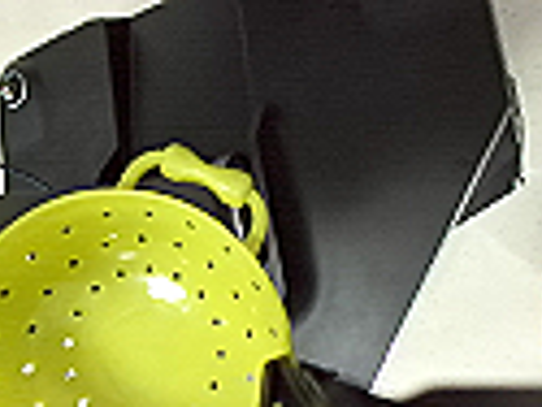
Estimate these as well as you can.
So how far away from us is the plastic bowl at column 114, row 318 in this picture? 150mm
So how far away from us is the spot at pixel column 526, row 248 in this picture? 621mm
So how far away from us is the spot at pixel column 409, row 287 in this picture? 367mm
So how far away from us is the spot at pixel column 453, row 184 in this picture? 364mm
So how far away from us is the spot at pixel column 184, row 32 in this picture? 507mm
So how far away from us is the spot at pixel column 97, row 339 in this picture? 147mm
